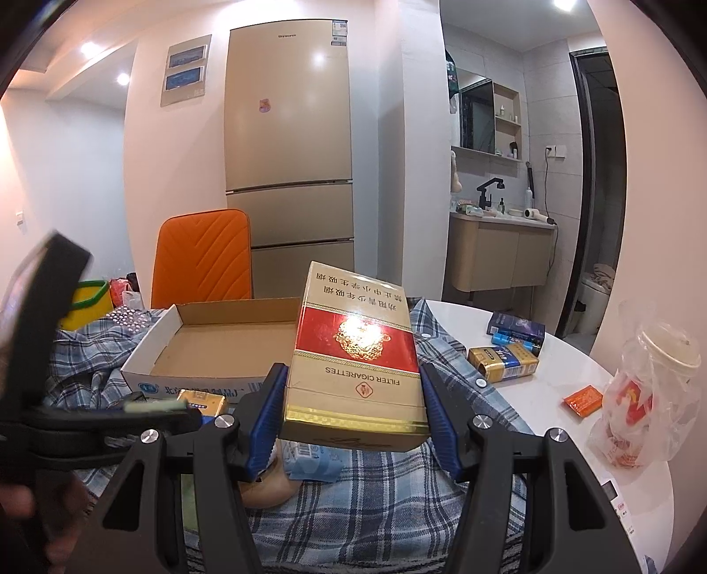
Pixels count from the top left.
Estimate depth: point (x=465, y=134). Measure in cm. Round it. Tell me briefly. Around 139 centimeters.
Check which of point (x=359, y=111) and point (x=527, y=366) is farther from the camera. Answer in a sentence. Point (x=359, y=111) is more distant.
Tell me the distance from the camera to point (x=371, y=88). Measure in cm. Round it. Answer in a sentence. I'd estimate 128 centimeters.
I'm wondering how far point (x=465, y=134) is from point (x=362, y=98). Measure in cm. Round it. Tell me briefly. Straight line: 68 centimeters.
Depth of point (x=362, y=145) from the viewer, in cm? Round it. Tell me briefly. About 143 centimeters from the camera.
